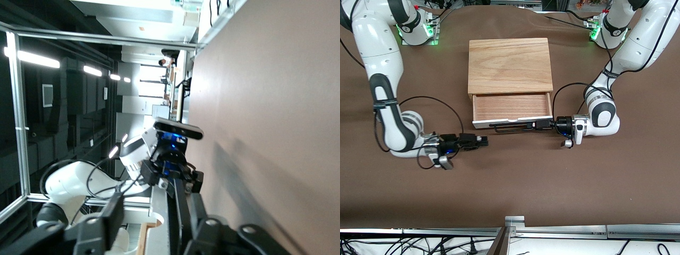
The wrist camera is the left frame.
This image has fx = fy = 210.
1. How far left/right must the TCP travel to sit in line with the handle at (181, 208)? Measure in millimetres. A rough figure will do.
right: 20 mm
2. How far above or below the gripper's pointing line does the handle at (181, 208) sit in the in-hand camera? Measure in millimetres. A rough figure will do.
down: 17 mm
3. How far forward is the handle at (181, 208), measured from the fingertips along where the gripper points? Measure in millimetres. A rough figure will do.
24 mm
